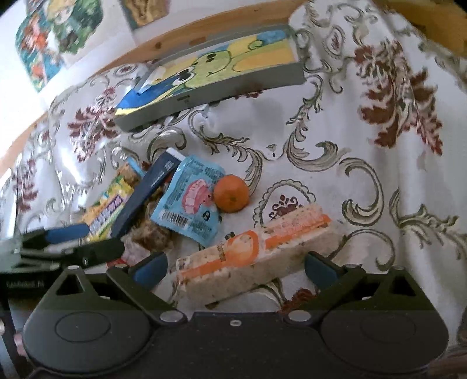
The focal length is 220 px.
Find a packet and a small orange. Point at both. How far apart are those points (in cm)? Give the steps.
Packet: at (187, 209), depth ~ 21.0 cm
Small orange: at (231, 190), depth ~ 21.5 cm
Gap in the image plane ~ 4.7 cm
Depth gap = 21.5 - 21.0 = 0.5 cm
Straight-line distance = sqrt(gap in the image plane**2 + depth gap**2) = sqrt(4.7**2 + 0.5**2) = 4.7 cm
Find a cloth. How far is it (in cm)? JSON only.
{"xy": [370, 140], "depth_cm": 18.7}
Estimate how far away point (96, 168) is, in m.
0.344
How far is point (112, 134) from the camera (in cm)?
38.6
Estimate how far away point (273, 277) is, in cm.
14.8
